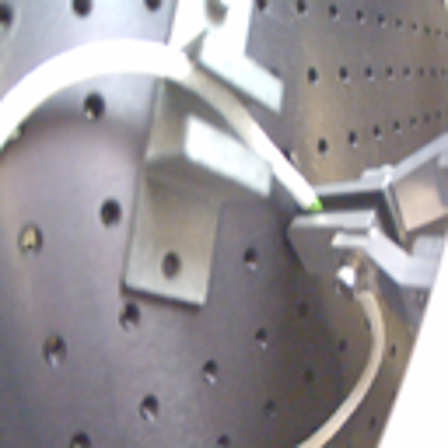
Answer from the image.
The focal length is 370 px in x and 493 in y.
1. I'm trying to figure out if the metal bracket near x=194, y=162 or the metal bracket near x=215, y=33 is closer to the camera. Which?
The metal bracket near x=194, y=162 sits closer.
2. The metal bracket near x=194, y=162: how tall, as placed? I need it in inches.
It's 1.1 inches tall.
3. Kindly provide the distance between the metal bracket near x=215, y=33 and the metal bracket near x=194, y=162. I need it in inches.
Approximately 2.0 inches.
